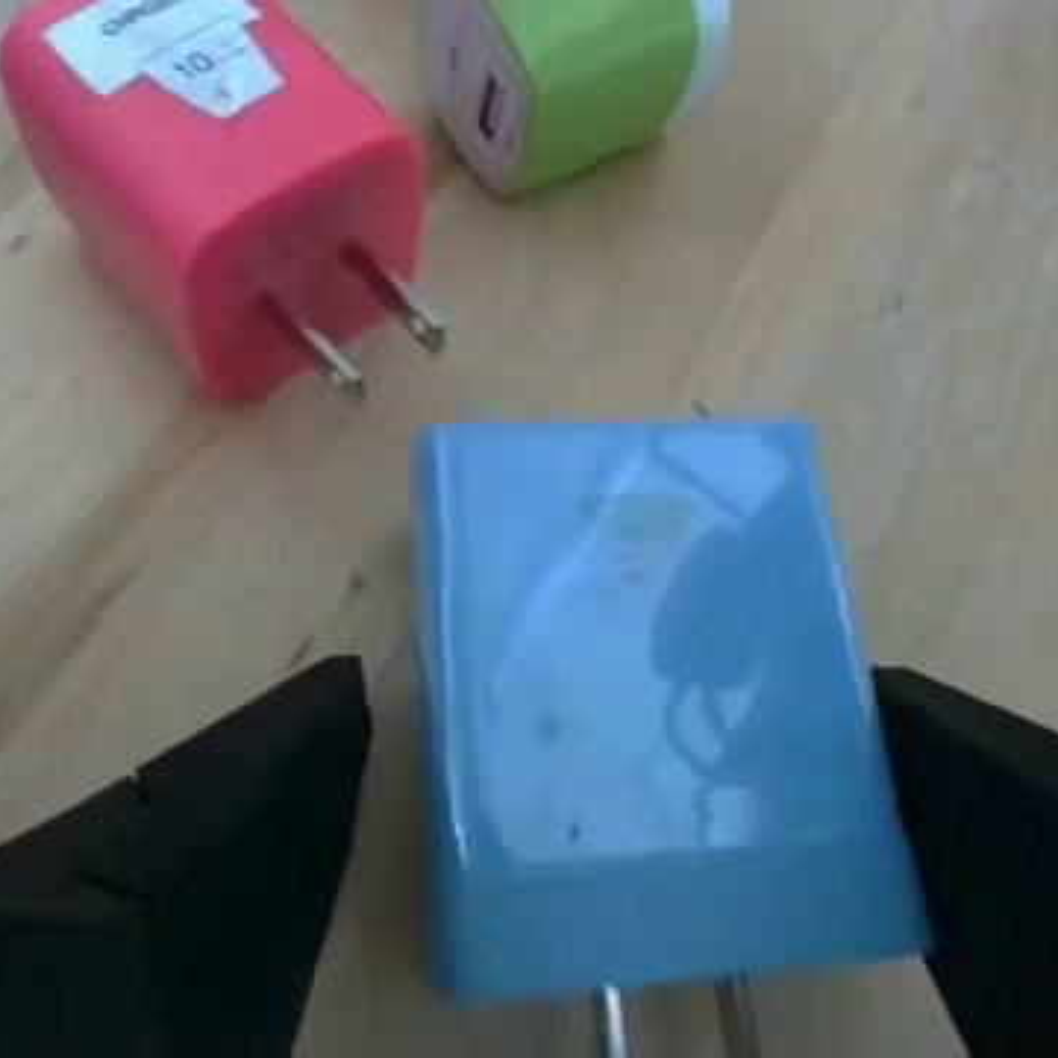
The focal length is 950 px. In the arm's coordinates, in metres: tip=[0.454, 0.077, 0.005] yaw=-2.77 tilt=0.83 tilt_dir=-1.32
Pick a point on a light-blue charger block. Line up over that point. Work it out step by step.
Light-blue charger block: at (636, 648)
Where the gripper would land: (599, 695)
Gap right in the picture ≈ -0.002 m
Gap up in the picture ≈ -0.002 m
Picture right, in the arm's axes = (cos(yaw), sin(yaw)) = (cos(-2.77), sin(-2.77)) = (-0.932, -0.363)
Picture up, in the arm's axes = (-sin(yaw), cos(yaw)) = (0.363, -0.932)
Move = gap right × picture right + gap up × picture up = -0.002 × (-0.932, -0.363) + (-0.002) × (0.363, -0.932) = (0.001, 0.003) m
Target = tip + move = (0.454, 0.077) + (0.001, 0.003) = (0.455, 0.080) m
Distance to move = √(0.001² + 0.003²) = 0.003 m
Already lined up (within 0.02 m)? 0.003 < 0.02, so yes
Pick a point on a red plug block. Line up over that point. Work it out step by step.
Red plug block: at (224, 192)
Where the gripper would land: (599, 695)
Gap right in the picture ≈ -0.044 m
Gap up in the picture ≈ 0.043 m
Picture right, in the arm's axes = (cos(yaw), sin(yaw)) = (cos(-2.77), sin(-2.77)) = (-0.932, -0.363)
Picture up, in the arm's axes = (-sin(yaw), cos(yaw)) = (0.363, -0.932)
Move = gap right × picture right + gap up × picture up = -0.044 × (-0.932, -0.363) + 0.043 × (0.363, -0.932) = (0.057, -0.024) m
Target = tip + move = (0.454, 0.077) + (0.057, -0.024) = (0.511, 0.053) m
Distance to move = √(0.057² + (-0.024)²) = 0.062 m
Already lined up (within 0.02 m)? 0.062 ≥ 0.02, so no
